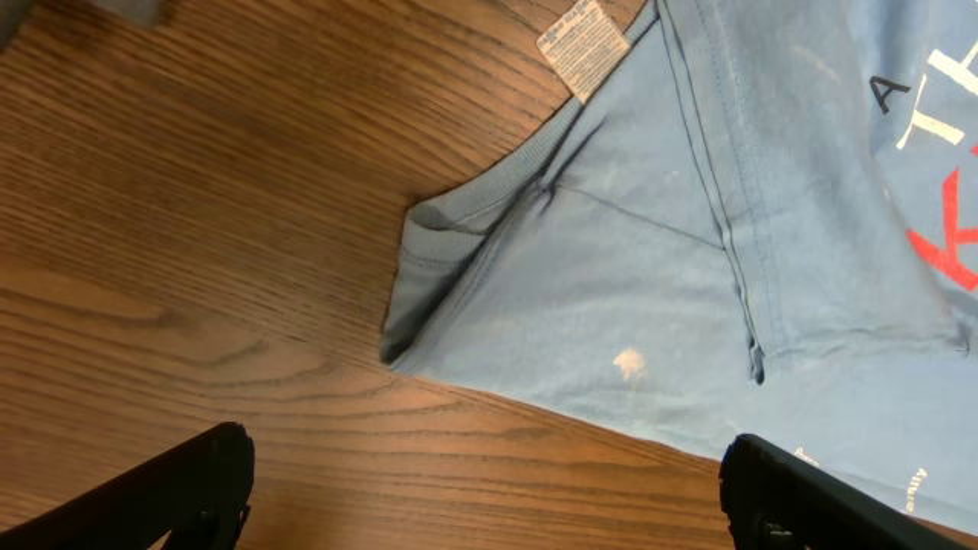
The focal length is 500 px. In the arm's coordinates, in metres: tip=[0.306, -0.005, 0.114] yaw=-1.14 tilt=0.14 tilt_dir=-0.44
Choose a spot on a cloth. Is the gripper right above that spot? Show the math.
Cloth: pixel (691, 280)
Going straight down, the gripper lands at: (458, 256)
Error right in the image ≈ 0.105 m
Error up in the image ≈ -0.014 m
Image right, in the arm's axes = (cos(yaw), sin(yaw)) = (cos(-1.14), sin(-1.14)) = (0.418, -0.909)
Image up, in the arm's axes = (-sin(yaw), cos(yaw)) = (0.909, 0.418)
Move = error right · image right + error up · image up = 0.105 · (0.418, -0.909) + (-0.014) · (0.909, 0.418) = (0.031, -0.101) m
New position = tip + move = (0.306, -0.005) + (0.031, -0.101) = (0.337, -0.106) m
Distance to move = √(0.031² + (-0.101)²) = 0.106 m
Lined up (within 0.02 m)? 0.106 ≥ 0.02, so no
